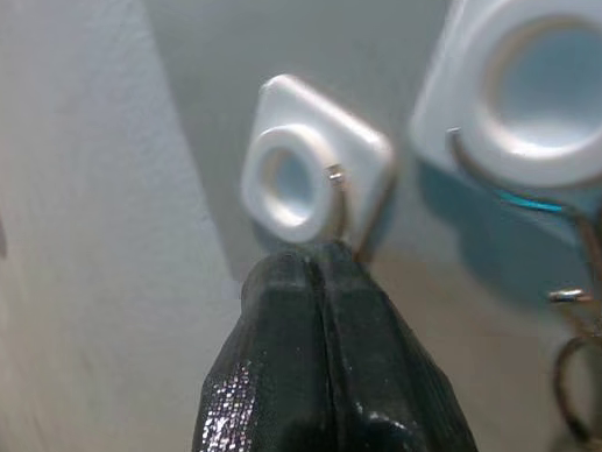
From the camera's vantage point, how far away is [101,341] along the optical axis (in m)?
0.30

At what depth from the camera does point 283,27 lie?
118 millimetres

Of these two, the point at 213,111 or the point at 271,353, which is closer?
the point at 271,353

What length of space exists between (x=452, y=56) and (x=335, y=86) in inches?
1.29

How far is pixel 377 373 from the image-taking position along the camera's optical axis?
6.2 centimetres

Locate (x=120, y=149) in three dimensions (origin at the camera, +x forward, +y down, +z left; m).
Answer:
(0.212, -0.035, 0.082)

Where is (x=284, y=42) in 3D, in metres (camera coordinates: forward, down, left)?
(0.119, -0.046, 0.004)

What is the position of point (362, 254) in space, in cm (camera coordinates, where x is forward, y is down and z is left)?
(12.0, 0.7, -1.5)

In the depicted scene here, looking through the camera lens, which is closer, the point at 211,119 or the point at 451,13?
the point at 451,13

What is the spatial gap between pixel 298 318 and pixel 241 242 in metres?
0.09

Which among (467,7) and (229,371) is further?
(467,7)

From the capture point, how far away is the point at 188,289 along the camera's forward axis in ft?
0.65

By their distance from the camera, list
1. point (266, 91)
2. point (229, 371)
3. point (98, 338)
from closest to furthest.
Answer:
point (229, 371), point (266, 91), point (98, 338)

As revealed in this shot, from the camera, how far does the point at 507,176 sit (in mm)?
79

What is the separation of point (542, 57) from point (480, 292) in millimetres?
45

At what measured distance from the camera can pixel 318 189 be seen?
11.2 centimetres

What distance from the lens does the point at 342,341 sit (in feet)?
0.22

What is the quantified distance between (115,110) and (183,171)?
0.06m

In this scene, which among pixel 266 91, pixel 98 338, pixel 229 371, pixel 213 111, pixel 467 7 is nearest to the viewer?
pixel 229 371

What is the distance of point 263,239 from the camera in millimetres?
146

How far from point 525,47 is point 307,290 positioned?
0.167 ft

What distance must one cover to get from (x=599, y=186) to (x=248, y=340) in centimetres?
5.6

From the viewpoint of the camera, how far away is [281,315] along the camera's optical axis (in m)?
0.07
